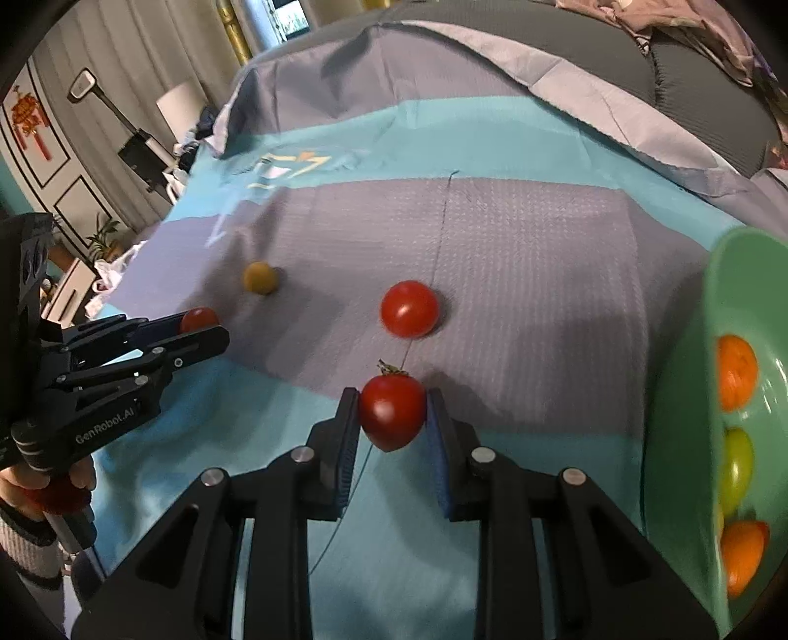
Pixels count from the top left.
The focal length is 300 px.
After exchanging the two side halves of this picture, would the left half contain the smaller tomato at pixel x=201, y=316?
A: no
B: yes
A
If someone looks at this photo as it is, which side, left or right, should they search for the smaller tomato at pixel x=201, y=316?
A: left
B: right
A
